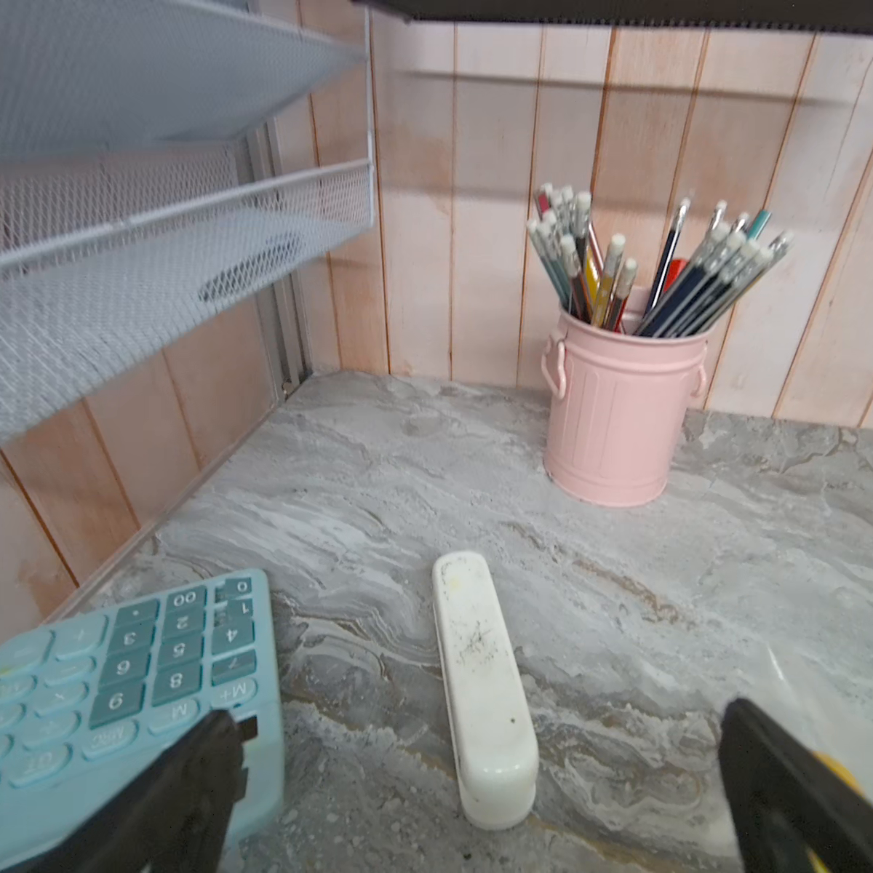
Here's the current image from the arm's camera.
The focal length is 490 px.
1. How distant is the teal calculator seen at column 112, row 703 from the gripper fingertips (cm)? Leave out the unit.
18.6
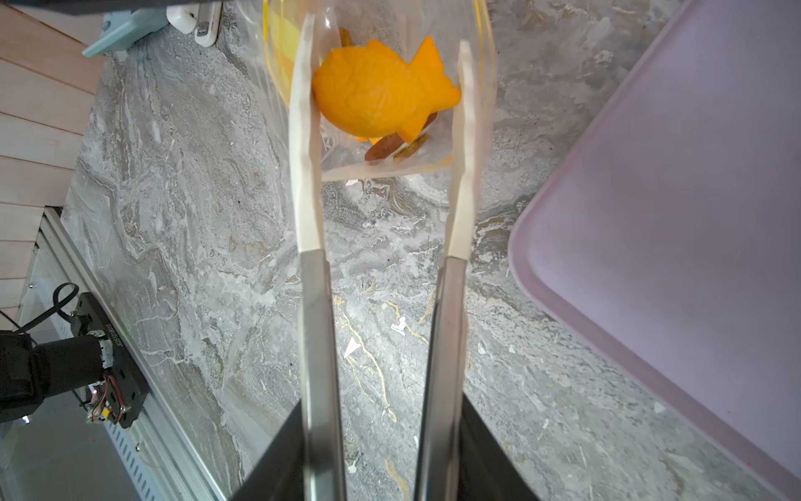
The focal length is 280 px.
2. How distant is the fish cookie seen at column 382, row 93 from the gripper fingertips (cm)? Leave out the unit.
10.3
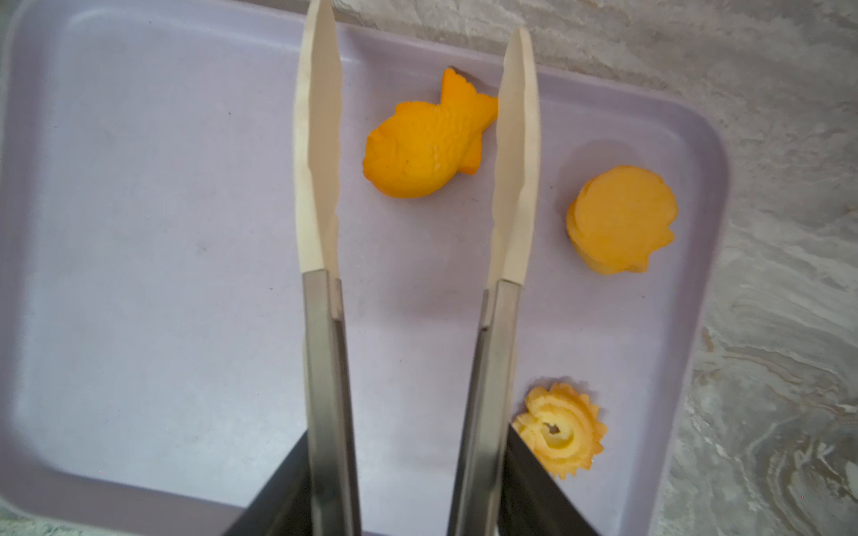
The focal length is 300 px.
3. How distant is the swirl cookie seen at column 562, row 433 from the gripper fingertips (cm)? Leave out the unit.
8.3
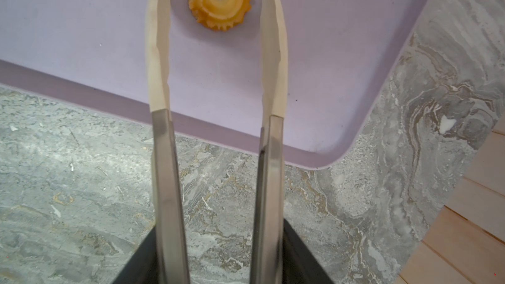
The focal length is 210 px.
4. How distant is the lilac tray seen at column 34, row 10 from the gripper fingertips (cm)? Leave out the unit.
16.6
